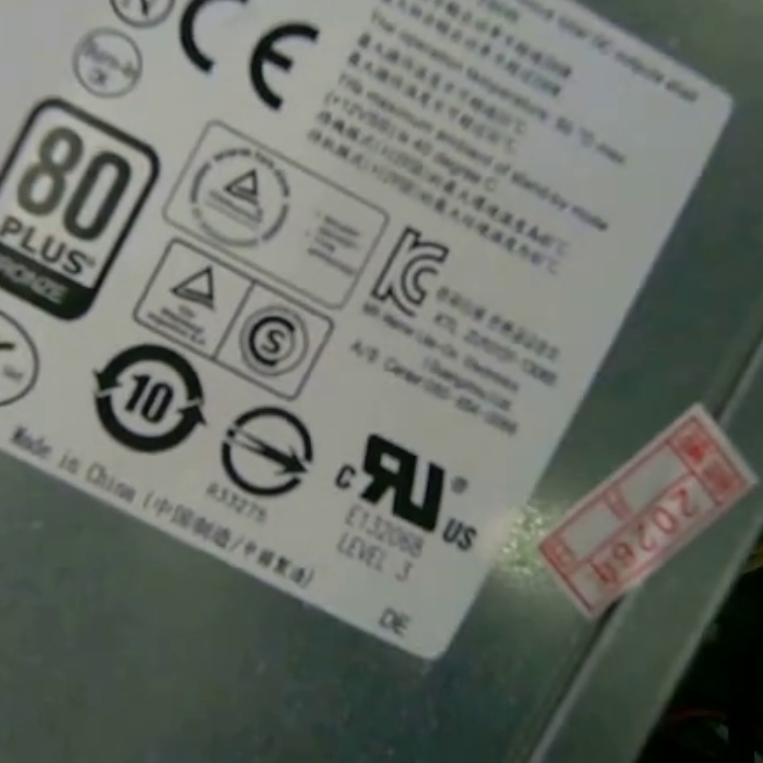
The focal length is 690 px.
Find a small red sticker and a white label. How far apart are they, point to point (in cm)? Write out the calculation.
Small red sticker: pixel (643, 510), depth ≈ 4.6 cm
White label: pixel (243, 240), depth ≈ 4.4 cm
Offset across the image ≈ 3.2 cm
Depth offset = 4.6 − 4.4 = 0.2 cm
Distance = √(offset across the image² + depth offset²) = √(3.2² + 0.2²) = 3.2 cm
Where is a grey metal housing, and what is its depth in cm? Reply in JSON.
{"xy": [16, 625], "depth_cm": 4.4}
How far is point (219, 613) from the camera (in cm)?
4.5
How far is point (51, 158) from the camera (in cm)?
4.3
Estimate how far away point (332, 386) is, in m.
0.04
